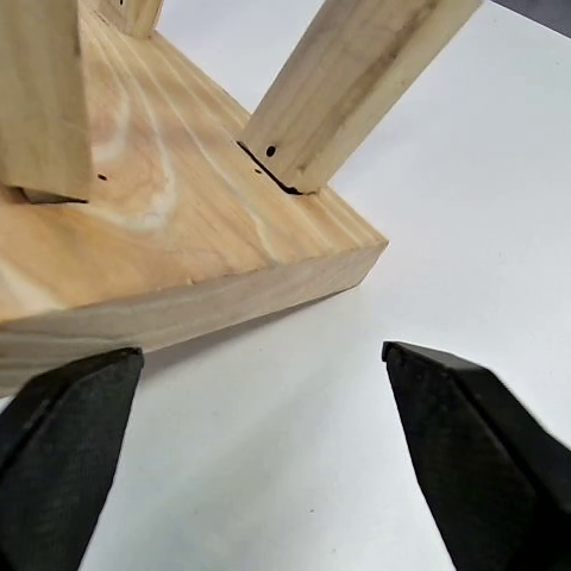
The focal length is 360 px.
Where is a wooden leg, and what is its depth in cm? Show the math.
Location: (364, 50)
Edges: (308, 30), (393, 103)
Apparent span = sqrt((393 - 308)**2 + (103 - 30)**2) = 112 px
True span ~ 4.0 cm
Depth = focal length * true span / apparent span = 360 * 4.0 / 112 = 12.9 cm
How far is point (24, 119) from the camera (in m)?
0.073
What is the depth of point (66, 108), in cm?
7.6
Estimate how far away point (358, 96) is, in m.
0.130
